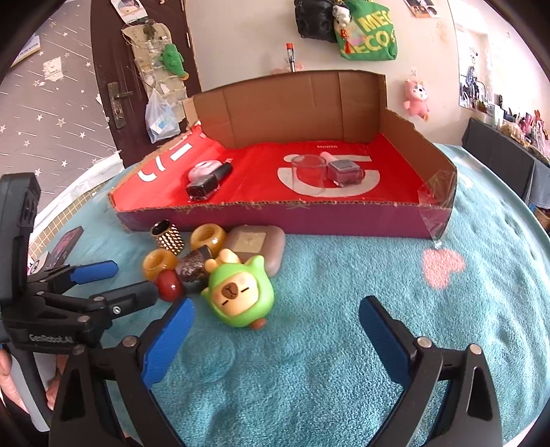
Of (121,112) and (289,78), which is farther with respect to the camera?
(121,112)

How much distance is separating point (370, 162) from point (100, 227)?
0.452 metres

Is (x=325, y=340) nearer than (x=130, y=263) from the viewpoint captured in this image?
Yes

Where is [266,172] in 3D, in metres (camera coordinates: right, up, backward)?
(-0.012, 0.092, -0.282)

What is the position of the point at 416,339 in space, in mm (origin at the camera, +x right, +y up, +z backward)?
(55, -40, -63)

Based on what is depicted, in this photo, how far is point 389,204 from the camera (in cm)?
13.0

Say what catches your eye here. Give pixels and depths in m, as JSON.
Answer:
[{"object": "green toy", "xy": [240, 295], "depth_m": 0.114}, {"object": "cardboard tray", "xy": [275, 214], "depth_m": 0.164}]

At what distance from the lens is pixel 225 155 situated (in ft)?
1.227

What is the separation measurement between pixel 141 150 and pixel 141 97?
31.3 centimetres

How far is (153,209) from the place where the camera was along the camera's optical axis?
0.182 meters

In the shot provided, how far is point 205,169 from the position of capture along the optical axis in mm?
277

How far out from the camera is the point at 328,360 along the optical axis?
103mm

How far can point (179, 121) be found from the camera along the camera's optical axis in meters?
1.064

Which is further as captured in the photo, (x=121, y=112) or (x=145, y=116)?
(x=145, y=116)

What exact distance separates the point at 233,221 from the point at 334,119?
0.281 meters

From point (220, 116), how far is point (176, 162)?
0.432 ft

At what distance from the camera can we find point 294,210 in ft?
0.510

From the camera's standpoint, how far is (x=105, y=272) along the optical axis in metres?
0.171
